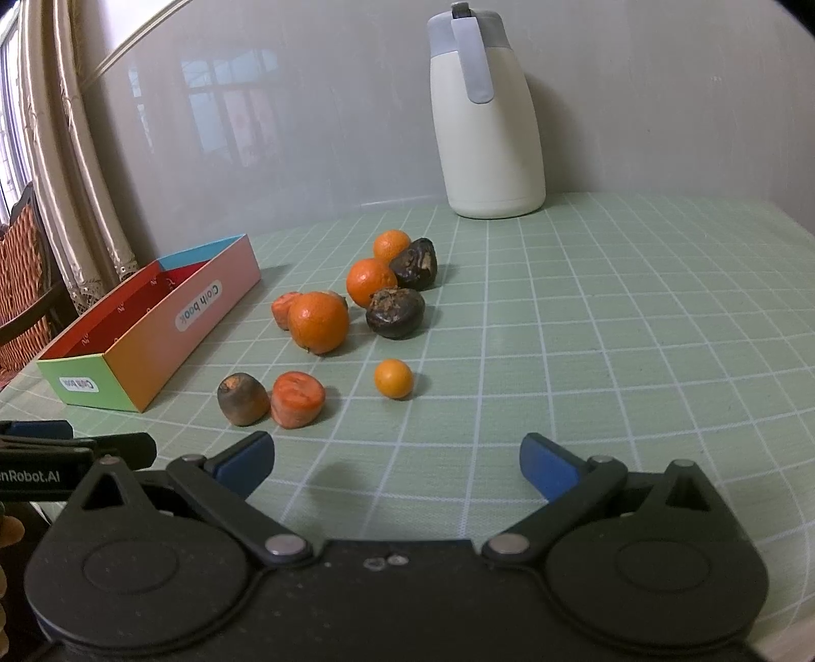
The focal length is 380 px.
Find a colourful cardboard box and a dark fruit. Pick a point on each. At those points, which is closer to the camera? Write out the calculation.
Colourful cardboard box: at (114, 359), depth ≈ 22.3 cm
Dark fruit: at (395, 313), depth ≈ 24.9 cm
Depths: 22.3 < 24.9
Closer: colourful cardboard box
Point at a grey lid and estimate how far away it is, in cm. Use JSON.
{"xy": [439, 26], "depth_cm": 31.3}
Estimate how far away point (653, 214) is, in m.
0.367
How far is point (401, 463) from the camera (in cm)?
16.9
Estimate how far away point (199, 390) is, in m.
0.259
